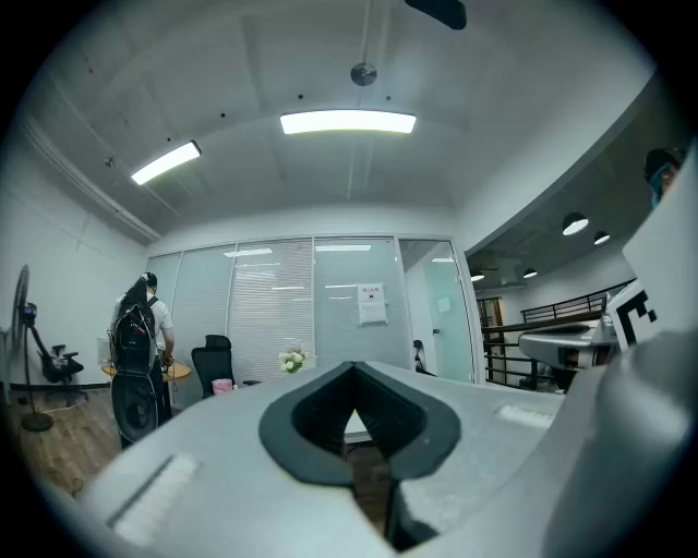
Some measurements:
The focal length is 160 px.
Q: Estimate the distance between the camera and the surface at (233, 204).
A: 2.15 m
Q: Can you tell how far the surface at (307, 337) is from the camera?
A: 1.71 m
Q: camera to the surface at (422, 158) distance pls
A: 2.08 m
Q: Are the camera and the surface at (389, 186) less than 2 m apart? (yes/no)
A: No
